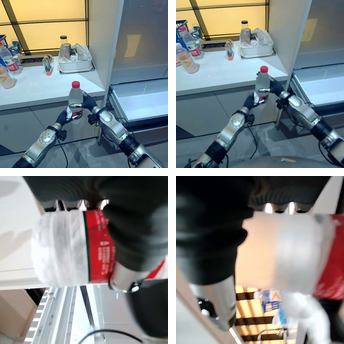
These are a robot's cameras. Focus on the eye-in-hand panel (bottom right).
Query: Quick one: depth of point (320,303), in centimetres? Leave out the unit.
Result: 11.1
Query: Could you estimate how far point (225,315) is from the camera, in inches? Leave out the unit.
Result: 3.1
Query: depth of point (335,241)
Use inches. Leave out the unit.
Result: 3.2
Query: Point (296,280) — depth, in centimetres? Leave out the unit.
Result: 8.9
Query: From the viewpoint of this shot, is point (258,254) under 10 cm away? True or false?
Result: true
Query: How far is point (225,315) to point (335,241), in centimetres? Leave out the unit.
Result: 9.7
